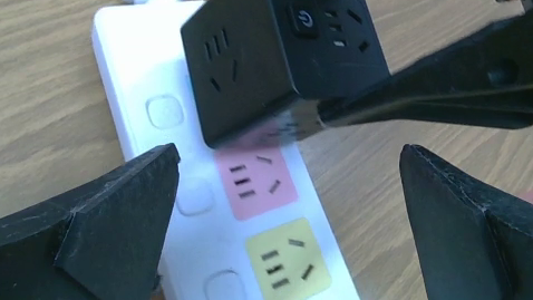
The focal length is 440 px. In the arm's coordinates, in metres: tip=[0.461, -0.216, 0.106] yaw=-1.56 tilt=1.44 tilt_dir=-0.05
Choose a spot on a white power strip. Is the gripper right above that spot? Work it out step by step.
White power strip: pixel (257, 283)
Spot straight below the gripper: (245, 199)
Offset right in the image ≈ 0.008 m
Offset up in the image ≈ -0.034 m
Image right, in the arm's axes = (cos(yaw), sin(yaw)) = (cos(-1.56), sin(-1.56)) = (0.011, -1.000)
Image up, in the arm's axes = (-sin(yaw), cos(yaw)) = (1.000, 0.011)
Move = offset right · image right + offset up · image up = 0.008 · (0.011, -1.000) + (-0.034) · (1.000, 0.011) = (-0.034, -0.008) m
Target = tip + move = (0.461, -0.216) + (-0.034, -0.008) = (0.427, -0.224) m
Length of the move = √((-0.034)² + (-0.008)²) = 0.035 m
Lined up (within 0.02 m)? 0.035 ≥ 0.02, so no
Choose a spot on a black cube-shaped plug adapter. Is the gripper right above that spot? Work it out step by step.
Black cube-shaped plug adapter: pixel (282, 42)
Spot straight below the gripper: (245, 199)
Offset right in the image ≈ -0.012 m (measured parallel to the ground, though from here the point appears right of the landing spot)
Offset up in the image ≈ 0.027 m
Image right, in the arm's axes = (cos(yaw), sin(yaw)) = (cos(-1.56), sin(-1.56)) = (0.011, -1.000)
Image up, in the arm's axes = (-sin(yaw), cos(yaw)) = (1.000, 0.011)
Move = offset right · image right + offset up · image up = -0.012 · (0.011, -1.000) + 0.027 · (1.000, 0.011) = (0.027, 0.012) m
Target = tip + move = (0.461, -0.216) + (0.027, 0.012) = (0.488, -0.204) m
Length of the move = √(0.027² + 0.012²) = 0.030 m
Lined up (within 0.02 m)? 0.030 ≥ 0.02, so no
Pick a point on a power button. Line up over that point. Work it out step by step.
Power button: pixel (304, 23)
Spot straight below the gripper: (245, 199)
Offset right in the image ≈ -0.004 m
Offset up in the image ≈ 0.038 m
Image right, in the arm's axes = (cos(yaw), sin(yaw)) = (cos(-1.56), sin(-1.56)) = (0.011, -1.000)
Image up, in the arm's axes = (-sin(yaw), cos(yaw)) = (1.000, 0.011)
Move = offset right · image right + offset up · image up = -0.004 · (0.011, -1.000) + 0.038 · (1.000, 0.011) = (0.038, 0.004) m
Target = tip + move = (0.461, -0.216) + (0.038, 0.004) = (0.499, -0.212) m
Length of the move = √(0.038² + 0.004²) = 0.038 m
Already lined up (within 0.02 m)? 0.038 ≥ 0.02, so no
